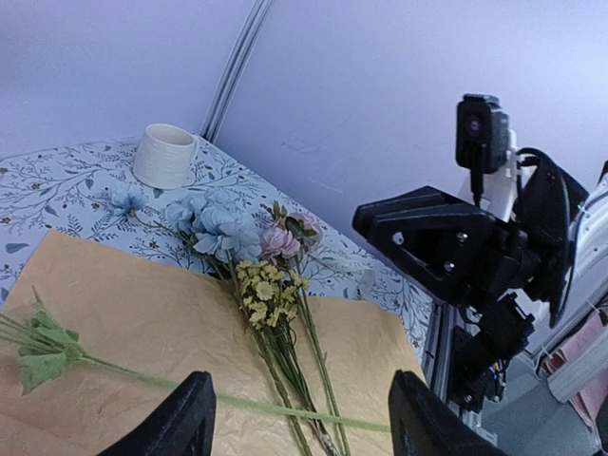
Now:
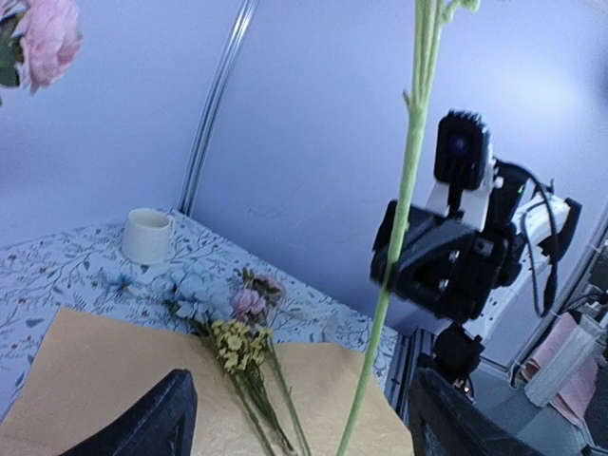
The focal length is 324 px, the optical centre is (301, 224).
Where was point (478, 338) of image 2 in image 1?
[530, 318]
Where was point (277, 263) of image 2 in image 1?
[308, 205]
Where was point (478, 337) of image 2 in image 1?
[530, 317]
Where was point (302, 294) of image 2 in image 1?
[335, 241]
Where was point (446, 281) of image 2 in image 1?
moved
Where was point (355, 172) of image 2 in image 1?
[410, 114]
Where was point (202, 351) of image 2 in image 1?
[221, 298]
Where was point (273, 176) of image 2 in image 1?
[314, 107]
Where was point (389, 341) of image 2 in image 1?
[425, 308]
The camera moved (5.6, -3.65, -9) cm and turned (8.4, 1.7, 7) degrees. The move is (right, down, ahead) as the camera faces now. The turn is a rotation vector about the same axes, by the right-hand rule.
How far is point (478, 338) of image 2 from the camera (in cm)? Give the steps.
Match in image 1: (530, 318)
Lens distortion: too large to triangulate
Depth ≈ 46.5 cm
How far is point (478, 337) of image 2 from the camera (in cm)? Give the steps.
Match in image 1: (530, 317)
Lens distortion: too large to triangulate
Depth ≈ 46.7 cm
